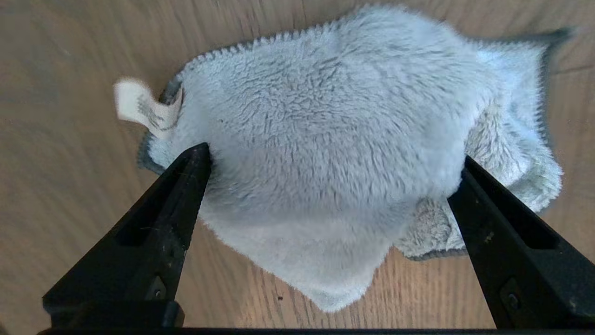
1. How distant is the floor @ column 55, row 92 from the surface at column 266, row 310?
approximately 6.7 inches
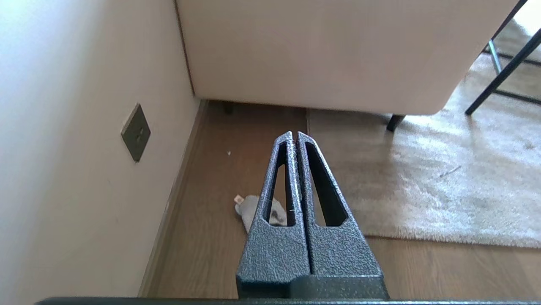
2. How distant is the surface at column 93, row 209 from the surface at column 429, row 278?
approximately 32.7 inches
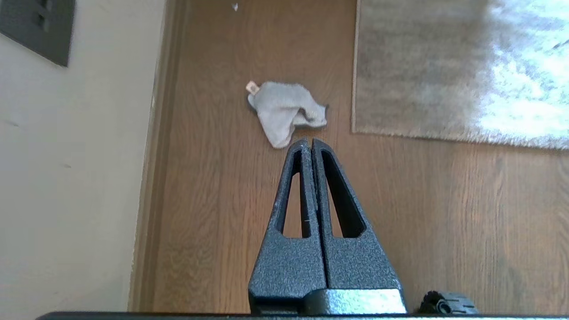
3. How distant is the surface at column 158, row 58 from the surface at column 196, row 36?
approximately 4.8 inches
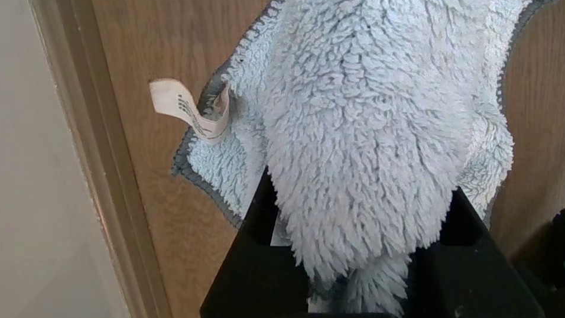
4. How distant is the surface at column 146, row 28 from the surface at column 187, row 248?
approximately 12.3 inches
